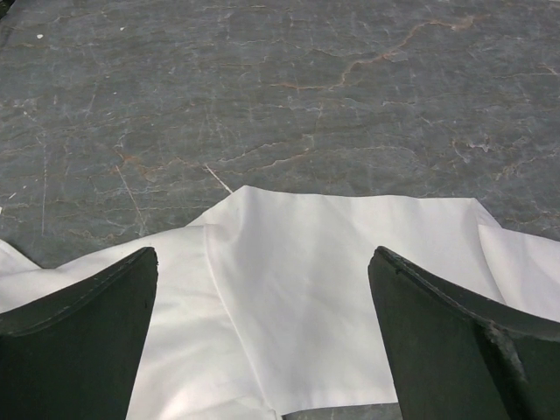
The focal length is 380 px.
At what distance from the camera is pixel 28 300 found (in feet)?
0.94

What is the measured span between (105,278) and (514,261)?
334 mm

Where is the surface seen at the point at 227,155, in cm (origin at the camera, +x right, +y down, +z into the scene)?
(-5.3, -5.5, 37.7)

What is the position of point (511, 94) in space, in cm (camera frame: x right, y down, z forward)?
(24.8, -12.3, 41.1)

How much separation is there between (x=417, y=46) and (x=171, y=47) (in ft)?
0.93

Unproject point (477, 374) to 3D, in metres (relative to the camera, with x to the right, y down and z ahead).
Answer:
(0.038, 0.032, 0.074)

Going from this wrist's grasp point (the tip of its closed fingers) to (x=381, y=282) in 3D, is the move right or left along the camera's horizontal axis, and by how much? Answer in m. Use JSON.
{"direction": "right", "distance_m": 0.043}

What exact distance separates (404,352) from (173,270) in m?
0.22

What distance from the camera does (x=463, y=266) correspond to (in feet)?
1.09

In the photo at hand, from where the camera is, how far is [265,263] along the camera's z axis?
0.31 m

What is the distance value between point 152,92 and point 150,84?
0.039 ft

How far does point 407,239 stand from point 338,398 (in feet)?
0.48

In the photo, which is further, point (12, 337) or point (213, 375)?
point (213, 375)

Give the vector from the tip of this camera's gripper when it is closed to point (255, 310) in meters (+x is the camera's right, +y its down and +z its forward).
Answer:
(-0.012, 0.059, 0.139)

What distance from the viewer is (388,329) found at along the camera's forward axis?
128mm

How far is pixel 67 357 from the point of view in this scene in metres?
0.08

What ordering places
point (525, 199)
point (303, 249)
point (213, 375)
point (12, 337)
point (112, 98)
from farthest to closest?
point (112, 98), point (525, 199), point (303, 249), point (213, 375), point (12, 337)

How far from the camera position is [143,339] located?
0.423 feet

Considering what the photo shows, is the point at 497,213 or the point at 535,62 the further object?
the point at 535,62

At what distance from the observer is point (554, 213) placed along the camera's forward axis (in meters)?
0.36

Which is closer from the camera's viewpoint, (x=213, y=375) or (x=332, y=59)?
(x=213, y=375)

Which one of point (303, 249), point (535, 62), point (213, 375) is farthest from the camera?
point (535, 62)

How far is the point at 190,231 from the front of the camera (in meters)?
0.31

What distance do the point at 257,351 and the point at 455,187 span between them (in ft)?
0.79

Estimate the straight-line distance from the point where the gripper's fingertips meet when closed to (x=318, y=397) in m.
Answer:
0.19

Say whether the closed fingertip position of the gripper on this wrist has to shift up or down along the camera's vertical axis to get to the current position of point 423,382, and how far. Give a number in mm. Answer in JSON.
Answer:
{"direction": "down", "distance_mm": 28}

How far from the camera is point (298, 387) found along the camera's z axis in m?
0.28
